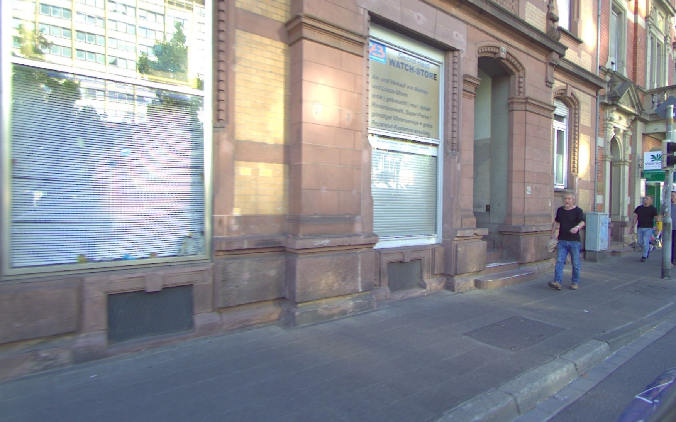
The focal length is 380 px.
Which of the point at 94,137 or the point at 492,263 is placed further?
the point at 492,263

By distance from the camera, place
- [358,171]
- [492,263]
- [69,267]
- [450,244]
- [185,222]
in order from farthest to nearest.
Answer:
[492,263] > [450,244] > [358,171] > [185,222] > [69,267]

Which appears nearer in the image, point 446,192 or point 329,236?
point 329,236

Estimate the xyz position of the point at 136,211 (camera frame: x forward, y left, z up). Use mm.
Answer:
(3972, 2078, -3)

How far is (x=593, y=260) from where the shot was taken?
9741mm

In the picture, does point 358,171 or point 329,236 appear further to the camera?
point 358,171

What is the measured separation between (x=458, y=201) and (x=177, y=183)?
4335 mm

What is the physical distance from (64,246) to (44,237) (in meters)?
0.17

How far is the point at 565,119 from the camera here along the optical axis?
1006 cm

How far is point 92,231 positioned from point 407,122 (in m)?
4.40

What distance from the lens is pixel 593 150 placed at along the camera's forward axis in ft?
34.6

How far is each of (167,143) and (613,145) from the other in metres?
13.7

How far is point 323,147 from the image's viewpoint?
4.70 meters

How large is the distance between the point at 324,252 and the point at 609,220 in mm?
9251

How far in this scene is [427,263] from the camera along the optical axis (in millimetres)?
6233

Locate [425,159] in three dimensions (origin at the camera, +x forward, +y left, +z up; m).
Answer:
(6.33, -1.45, 0.83)

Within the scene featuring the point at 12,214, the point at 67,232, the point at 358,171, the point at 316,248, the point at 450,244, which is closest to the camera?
the point at 12,214

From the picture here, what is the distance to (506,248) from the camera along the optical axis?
25.7ft

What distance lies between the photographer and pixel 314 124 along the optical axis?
15.1 feet

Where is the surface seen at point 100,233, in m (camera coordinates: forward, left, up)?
(3.83, 2.36, -0.22)

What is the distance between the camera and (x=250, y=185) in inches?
175

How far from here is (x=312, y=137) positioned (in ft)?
15.1

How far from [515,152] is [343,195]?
465cm
